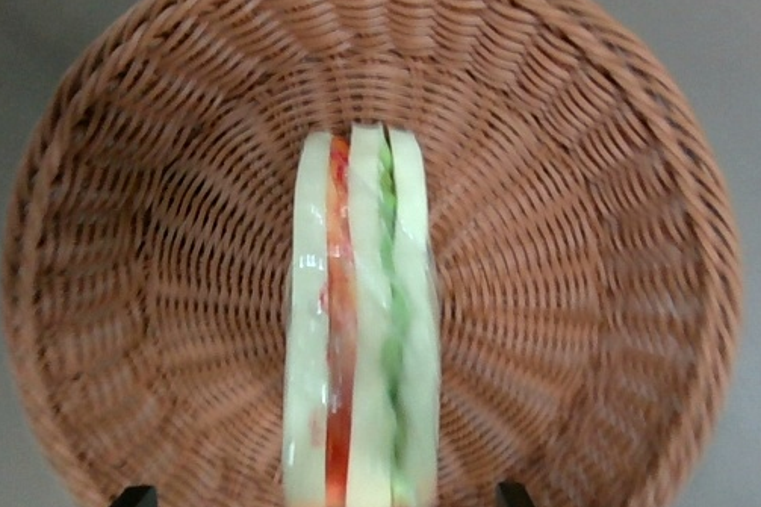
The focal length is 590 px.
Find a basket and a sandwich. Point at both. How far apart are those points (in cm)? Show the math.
Basket: at (147, 191), depth ≈ 25.7 cm
Sandwich: at (360, 342), depth ≈ 18.3 cm
Gap across the image ≈ 11.4 cm
Depth gap = 25.7 - 18.3 = 7.4 cm
Total distance = sqrt(gap across the image^2 + depth gap^2) = sqrt(11.4^2 + 7.4^2) = 13.6 cm
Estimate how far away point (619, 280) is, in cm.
25.9
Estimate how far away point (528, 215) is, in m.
0.261
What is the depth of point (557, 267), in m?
0.265
